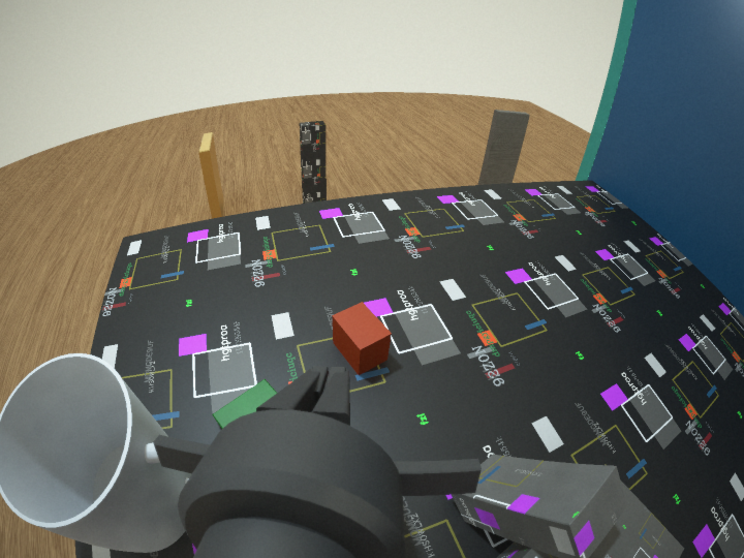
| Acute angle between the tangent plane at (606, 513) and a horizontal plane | 33° |
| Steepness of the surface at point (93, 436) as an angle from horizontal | 85° |
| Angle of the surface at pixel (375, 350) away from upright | 0° |
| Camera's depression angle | 42° |
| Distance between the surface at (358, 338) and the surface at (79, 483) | 233 millimeters |
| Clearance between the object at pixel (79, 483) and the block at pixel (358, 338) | 124 millimeters |
